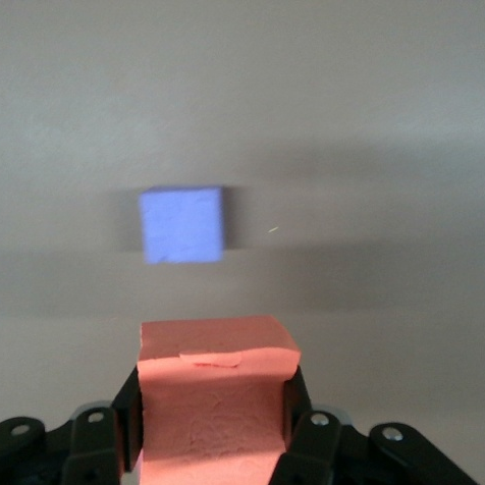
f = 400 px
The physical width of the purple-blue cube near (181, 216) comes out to 65mm.
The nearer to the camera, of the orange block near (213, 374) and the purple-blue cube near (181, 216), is the orange block.
